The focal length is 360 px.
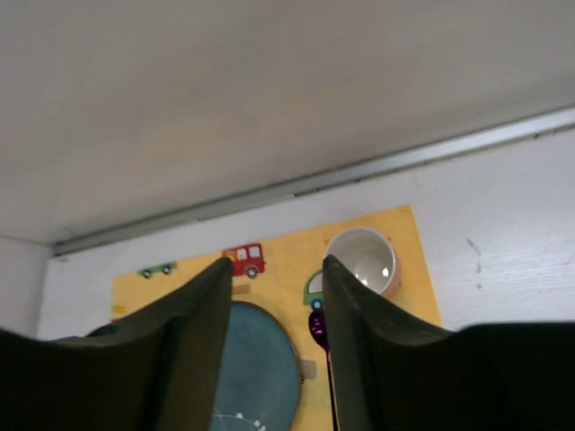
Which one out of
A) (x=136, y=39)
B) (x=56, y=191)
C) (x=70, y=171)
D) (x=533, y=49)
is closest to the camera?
(x=136, y=39)

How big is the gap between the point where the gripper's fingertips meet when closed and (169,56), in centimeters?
26.2

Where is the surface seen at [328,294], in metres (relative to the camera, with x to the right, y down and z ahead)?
(0.014, 0.028, 0.130)

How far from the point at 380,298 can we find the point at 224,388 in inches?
18.96

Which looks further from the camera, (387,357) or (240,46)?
(240,46)

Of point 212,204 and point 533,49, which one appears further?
point 212,204

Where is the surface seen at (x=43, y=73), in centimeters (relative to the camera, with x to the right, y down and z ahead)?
(-23.0, -13.6, 32.8)

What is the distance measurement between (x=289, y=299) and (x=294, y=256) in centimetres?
6.3

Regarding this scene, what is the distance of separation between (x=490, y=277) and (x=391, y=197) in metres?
0.157

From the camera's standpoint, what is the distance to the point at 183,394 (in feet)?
0.273

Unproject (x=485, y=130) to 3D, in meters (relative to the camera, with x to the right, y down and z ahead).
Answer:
(0.260, -0.116, 0.466)

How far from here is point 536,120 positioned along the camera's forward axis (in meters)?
0.442

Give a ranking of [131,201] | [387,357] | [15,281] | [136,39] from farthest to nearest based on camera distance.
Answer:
[15,281]
[131,201]
[136,39]
[387,357]

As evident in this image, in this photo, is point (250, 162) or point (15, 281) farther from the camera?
point (15, 281)

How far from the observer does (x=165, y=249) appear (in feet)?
2.085

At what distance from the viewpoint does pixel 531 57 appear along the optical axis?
0.355m

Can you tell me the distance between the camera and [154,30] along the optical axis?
0.295 metres

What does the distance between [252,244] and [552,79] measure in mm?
436

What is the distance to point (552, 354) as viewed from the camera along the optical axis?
31 mm

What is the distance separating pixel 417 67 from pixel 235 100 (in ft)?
0.628

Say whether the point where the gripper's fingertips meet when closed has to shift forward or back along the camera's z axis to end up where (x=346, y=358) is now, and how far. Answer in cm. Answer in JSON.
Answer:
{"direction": "back", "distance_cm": 5.7}

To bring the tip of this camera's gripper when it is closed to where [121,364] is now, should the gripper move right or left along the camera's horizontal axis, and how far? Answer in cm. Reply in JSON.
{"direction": "left", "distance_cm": 2.0}

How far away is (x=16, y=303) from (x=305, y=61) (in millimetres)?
764

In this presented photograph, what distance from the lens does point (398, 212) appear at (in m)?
0.480

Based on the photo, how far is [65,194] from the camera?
562mm

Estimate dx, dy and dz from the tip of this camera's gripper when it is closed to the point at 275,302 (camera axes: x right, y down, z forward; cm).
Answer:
(-1.5, 10.3, 36.8)

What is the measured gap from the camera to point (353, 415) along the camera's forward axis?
82 mm
